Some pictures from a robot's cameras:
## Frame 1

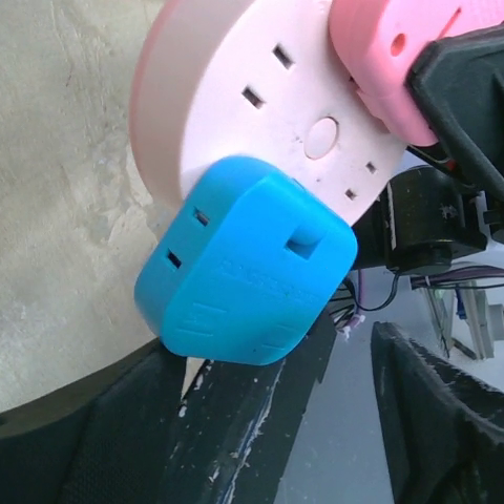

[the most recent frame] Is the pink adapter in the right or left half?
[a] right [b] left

a

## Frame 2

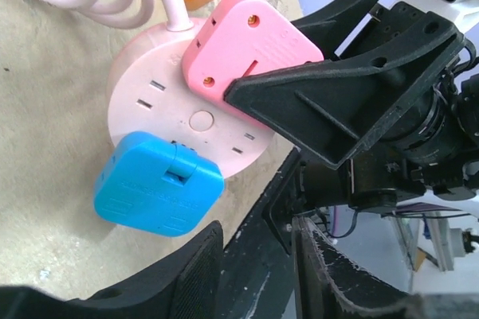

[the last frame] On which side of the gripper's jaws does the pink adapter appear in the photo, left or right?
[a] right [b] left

b

